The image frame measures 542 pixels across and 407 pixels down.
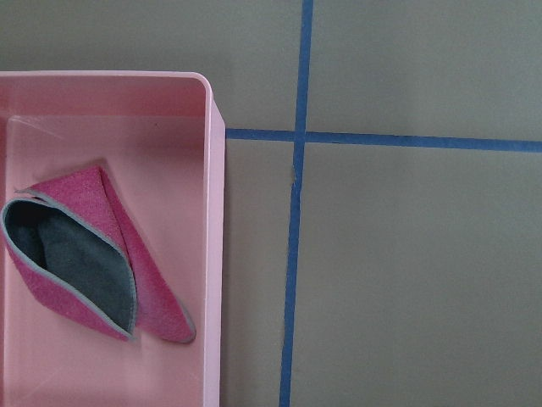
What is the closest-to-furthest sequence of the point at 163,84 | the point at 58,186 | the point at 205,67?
1. the point at 163,84
2. the point at 58,186
3. the point at 205,67

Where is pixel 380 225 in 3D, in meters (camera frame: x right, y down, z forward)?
(0.104, 0.022, 0.375)

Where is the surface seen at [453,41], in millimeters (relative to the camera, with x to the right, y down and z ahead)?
(171, -151, 369)

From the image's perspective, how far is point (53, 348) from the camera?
0.394m

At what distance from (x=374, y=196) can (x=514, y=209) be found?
130 mm

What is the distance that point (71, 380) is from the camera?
394 mm

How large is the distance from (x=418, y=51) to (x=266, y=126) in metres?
0.161

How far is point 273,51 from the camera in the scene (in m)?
0.381

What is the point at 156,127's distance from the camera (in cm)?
38.5

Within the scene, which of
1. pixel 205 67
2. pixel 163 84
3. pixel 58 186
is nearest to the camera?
pixel 163 84

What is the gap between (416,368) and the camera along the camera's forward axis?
1.227 ft

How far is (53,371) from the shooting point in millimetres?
395

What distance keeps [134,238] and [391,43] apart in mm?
308

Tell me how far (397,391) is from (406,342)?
0.048 meters

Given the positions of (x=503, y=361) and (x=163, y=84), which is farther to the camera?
(x=503, y=361)

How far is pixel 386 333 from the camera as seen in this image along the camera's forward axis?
1.233ft

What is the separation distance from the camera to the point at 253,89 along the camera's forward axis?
1.254 ft

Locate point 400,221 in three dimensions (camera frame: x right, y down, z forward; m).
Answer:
(0.122, 0.019, 0.374)

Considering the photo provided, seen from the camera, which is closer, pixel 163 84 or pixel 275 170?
pixel 163 84

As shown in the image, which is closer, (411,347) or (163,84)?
(163,84)

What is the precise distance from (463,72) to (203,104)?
245 millimetres

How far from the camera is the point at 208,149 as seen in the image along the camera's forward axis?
0.280 metres

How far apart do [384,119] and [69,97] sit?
0.285 metres
